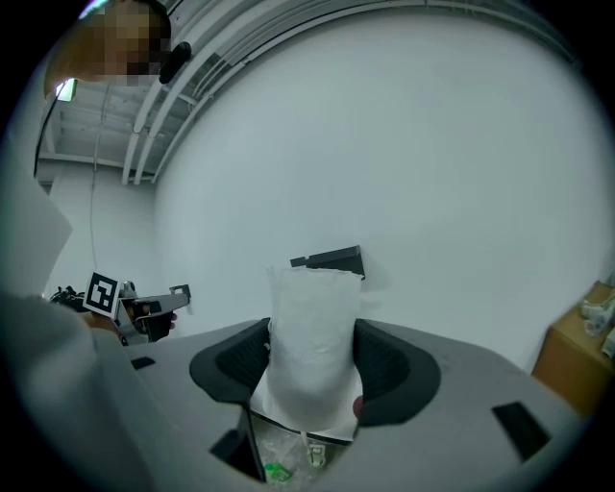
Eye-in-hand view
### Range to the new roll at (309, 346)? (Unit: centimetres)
7.5 cm.

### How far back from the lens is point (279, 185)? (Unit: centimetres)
49.7 cm.

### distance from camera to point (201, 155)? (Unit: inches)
30.5 in.

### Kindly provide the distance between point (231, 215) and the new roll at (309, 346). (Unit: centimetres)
67.4 cm.

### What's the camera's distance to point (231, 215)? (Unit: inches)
24.2 in.

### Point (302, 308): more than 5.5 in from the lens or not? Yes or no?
No.

